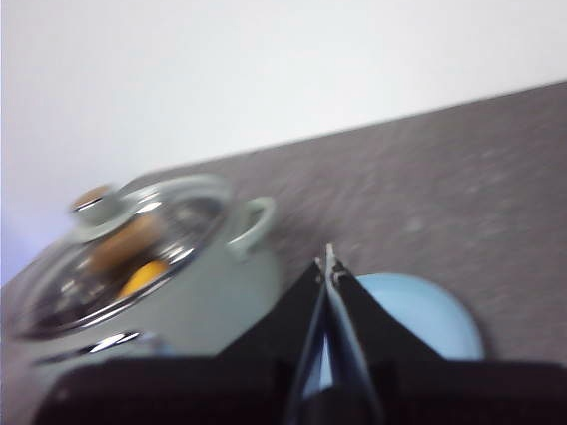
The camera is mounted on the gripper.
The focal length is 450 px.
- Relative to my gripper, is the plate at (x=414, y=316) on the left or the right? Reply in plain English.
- Confirmed: right.
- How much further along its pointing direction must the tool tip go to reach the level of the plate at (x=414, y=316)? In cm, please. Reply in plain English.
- That'd be 21.8 cm.
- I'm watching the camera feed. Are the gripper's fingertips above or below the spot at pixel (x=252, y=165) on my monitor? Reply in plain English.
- The gripper's fingertips appear below the spot at pixel (x=252, y=165) in the shot.
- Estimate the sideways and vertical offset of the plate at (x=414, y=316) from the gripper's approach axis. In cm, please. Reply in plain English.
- You'd move 7.9 cm to the right and 18.5 cm down.
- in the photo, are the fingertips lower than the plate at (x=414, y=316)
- No.
